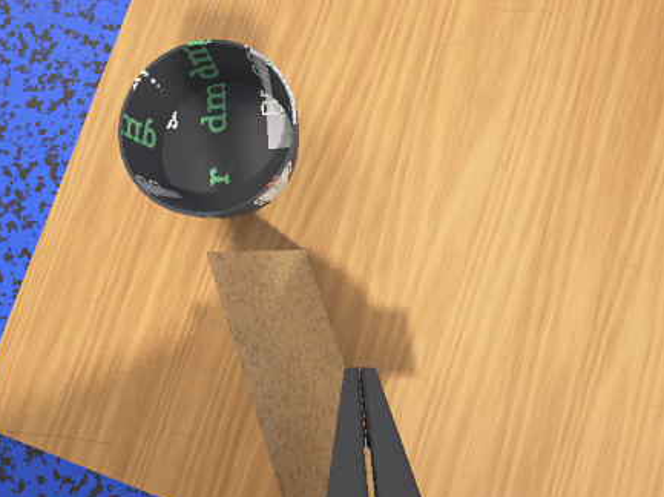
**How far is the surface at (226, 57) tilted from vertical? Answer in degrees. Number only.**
7

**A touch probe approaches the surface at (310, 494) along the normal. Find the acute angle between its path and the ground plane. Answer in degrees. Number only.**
14

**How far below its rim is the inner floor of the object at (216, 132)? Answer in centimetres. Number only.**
2.7

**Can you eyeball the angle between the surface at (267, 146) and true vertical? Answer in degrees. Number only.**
90

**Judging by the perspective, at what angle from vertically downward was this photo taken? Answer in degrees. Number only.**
6

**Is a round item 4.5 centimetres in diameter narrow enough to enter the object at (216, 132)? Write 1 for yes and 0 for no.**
1

